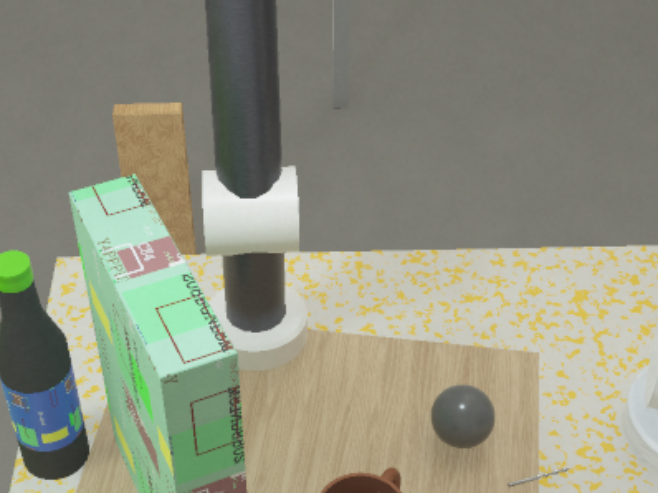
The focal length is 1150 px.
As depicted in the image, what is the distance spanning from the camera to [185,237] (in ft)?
8.19

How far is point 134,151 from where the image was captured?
2.34 metres

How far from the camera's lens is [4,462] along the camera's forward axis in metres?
2.19

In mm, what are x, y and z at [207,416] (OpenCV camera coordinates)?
(-80, 111, 751)

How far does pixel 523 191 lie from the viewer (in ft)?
9.27

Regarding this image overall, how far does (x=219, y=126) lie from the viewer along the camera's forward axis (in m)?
0.98

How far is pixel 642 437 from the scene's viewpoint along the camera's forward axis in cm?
100.9

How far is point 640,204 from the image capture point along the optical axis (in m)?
2.79

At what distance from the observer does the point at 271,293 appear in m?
1.07

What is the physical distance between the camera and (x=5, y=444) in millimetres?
2220
